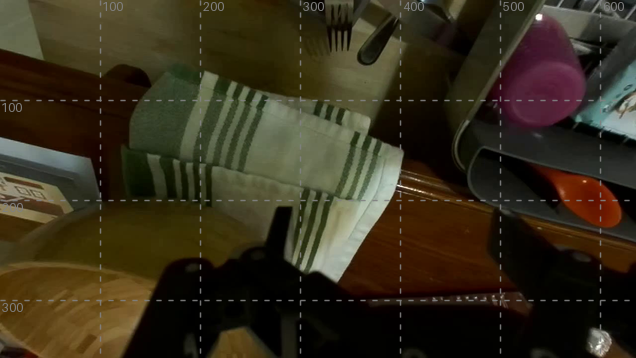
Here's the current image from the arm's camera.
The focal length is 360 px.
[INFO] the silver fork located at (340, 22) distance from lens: 0.349 m.
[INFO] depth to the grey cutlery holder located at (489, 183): 0.335 m.
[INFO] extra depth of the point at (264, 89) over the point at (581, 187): 0.145 m.
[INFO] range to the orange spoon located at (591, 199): 0.307 m.
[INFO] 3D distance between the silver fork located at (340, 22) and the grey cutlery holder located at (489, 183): 0.206 m.
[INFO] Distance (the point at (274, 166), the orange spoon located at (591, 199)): 0.272 m.
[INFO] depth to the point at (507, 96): 0.286 m.
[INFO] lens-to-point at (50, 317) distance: 0.356 m.
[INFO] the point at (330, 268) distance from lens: 0.422 m.
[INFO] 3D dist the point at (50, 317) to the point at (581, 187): 0.507 m.
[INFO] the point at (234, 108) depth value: 0.317 m.
